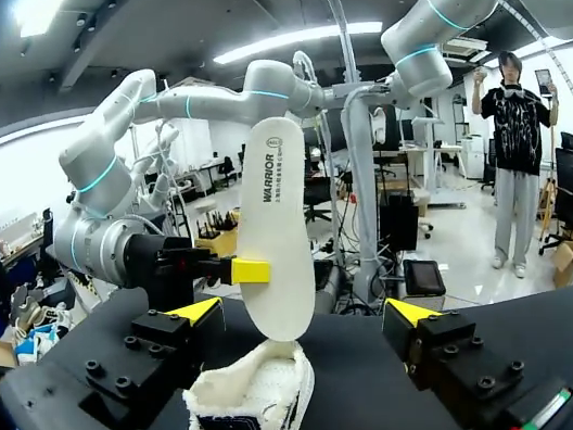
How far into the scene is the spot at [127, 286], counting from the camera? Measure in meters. Depth: 0.249 m.
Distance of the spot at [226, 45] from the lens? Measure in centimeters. Close to 343.3 cm.
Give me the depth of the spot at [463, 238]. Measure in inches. That's 71.5 in.
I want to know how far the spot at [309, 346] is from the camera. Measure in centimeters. Somewhere near 28.0 cm.
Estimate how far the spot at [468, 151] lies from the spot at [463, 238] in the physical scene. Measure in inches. Roughly 116.0 in.
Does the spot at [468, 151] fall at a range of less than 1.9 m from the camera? No.
